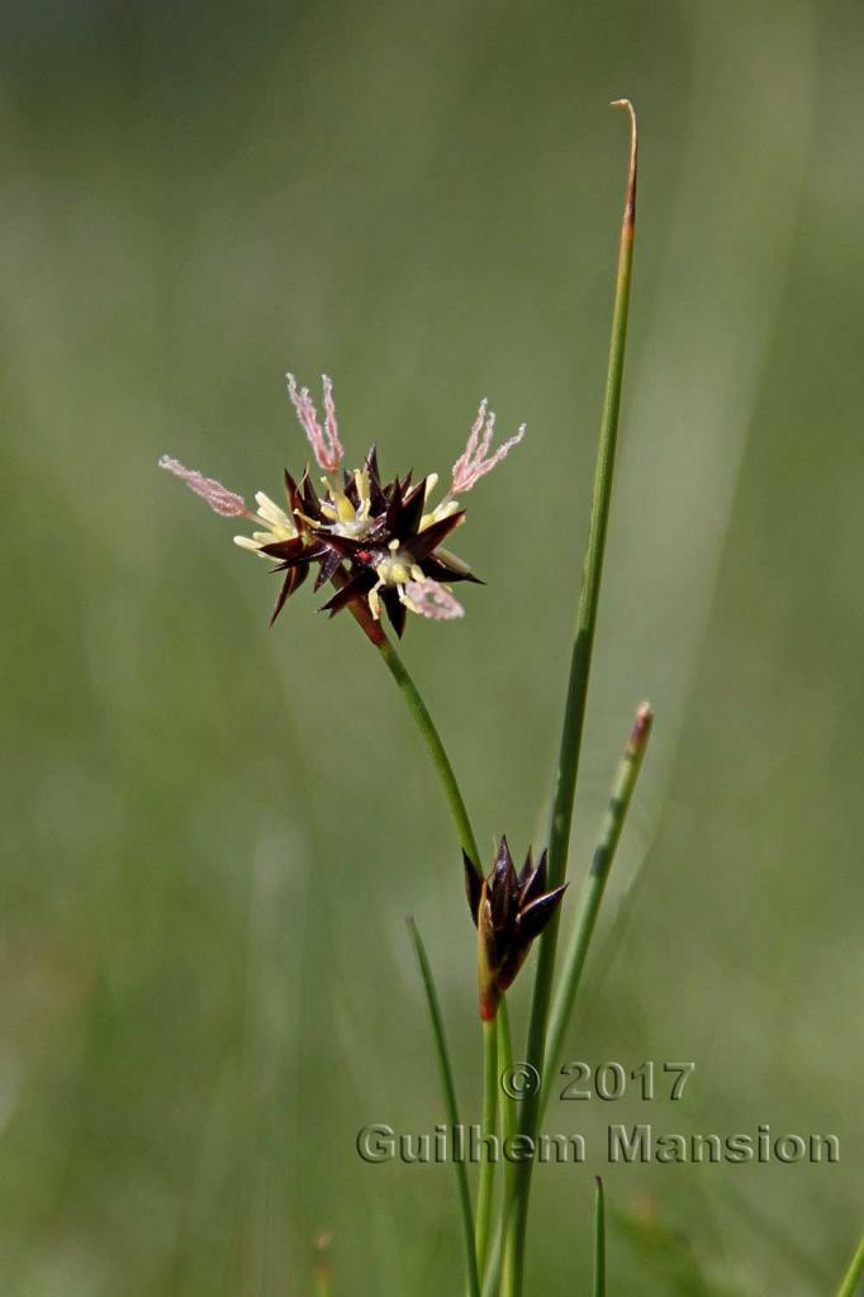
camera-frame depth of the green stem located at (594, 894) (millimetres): 117
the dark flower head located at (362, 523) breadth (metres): 0.01
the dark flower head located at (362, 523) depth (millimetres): 112
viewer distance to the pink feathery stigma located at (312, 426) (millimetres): 116
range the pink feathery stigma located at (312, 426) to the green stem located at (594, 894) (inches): 1
